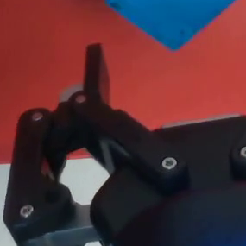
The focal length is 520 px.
As for the spot at [124, 50] and the spot at [167, 39], the farther away is the spot at [124, 50].
The scene depth at the spot at [9, 66] is 33.0 centimeters.
The camera is separated from the spot at [128, 30] by 32.5 centimeters.
Seen from the camera, the spot at [29, 80] lies at a depth of 34.1 centimeters.
The photo places the spot at [147, 94] at a depth of 36.5 centimeters.
The spot at [141, 54] appears at a camera distance of 34.0 centimeters.
The distance separating the spot at [9, 66] and the spot at [167, 39] is roughly 11.2 centimeters.
